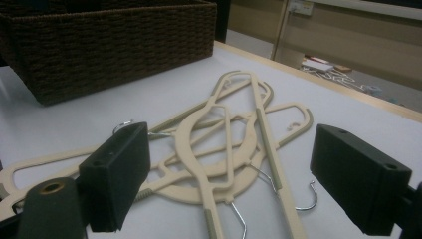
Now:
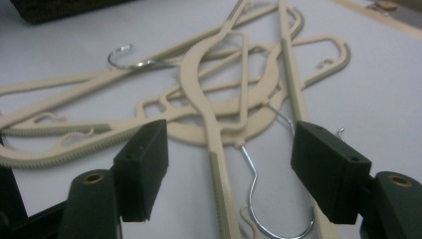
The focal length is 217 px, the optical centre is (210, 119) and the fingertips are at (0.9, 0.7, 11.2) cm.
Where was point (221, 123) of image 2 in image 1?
[212, 184]
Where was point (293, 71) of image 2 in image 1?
[267, 134]
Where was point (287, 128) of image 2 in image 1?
[268, 184]
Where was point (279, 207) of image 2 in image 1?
out of view
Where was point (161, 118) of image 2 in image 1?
[161, 181]
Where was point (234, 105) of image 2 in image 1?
[222, 166]
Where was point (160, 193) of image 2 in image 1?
out of view
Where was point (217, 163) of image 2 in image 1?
[211, 218]
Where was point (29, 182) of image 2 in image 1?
out of view
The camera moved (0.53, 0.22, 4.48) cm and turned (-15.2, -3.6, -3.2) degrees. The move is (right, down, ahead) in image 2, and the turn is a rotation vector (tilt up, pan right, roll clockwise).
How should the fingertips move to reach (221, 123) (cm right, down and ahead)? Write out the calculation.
Same point in image 1: (212, 184)
Lens distortion: small
With the camera's turn undone = (212, 184) rotated by (15.2, 3.6, 3.2) degrees = (223, 125)
Shift in x = 223 - 221 = 2 px, too small to triangulate
Estimated depth ≈ 19.1 cm
Right of the camera = (x - centre x) × depth / focal length = (221 - 210) × 19.1 / 217 = 1.0 cm
Down from the camera = (y - centre y) × depth / focal length = (123 - 119) × 19.1 / 217 = 0.4 cm
Offset = (right, down, depth) - fingertips = (1.0, 0.4, 19.1) - (0.9, 0.7, 11.2) = (0.1, -0.3, 7.9) cm
If I closed now, would that point be between the fingertips? no
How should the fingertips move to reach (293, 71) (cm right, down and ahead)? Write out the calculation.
Same point in image 1: (267, 134)
Lens distortion: small
With the camera's turn undone = (267, 134) rotated by (15.2, 3.6, 3.2) degrees = (284, 79)
Shift in x = 284 - 293 = -9 px, too small to triangulate
Estimated depth ≈ 24.9 cm
Right of the camera = (x - centre x) × depth / focal length = (293 - 210) × 24.9 / 217 = 9.5 cm
Down from the camera = (y - centre y) × depth / focal length = (71 - 119) × 24.9 / 217 = -5.5 cm
Offset = (right, down, depth) - fingertips = (9.5, -5.5, 24.9) - (0.9, 0.7, 11.2) = (8.6, -6.2, 13.7) cm
If I closed now, would that point be between the fingertips? no
